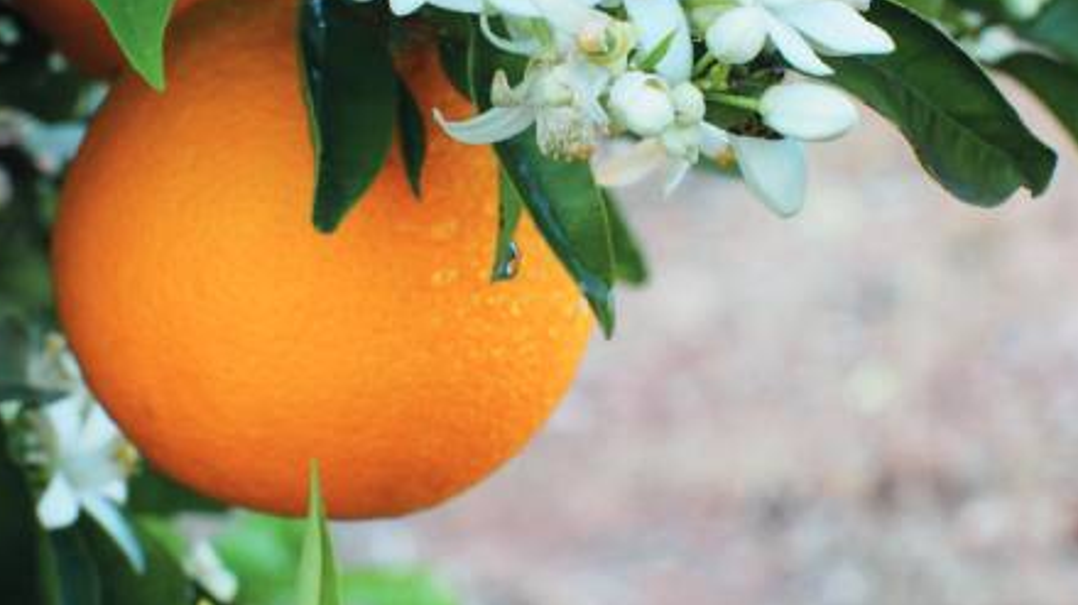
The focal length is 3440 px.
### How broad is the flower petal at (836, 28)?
7 mm

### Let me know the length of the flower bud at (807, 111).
13 mm

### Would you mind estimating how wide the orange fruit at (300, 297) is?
76 mm

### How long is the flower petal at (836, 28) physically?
16 mm

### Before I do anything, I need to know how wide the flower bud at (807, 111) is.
8 mm

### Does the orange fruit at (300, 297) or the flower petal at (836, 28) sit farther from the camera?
the orange fruit

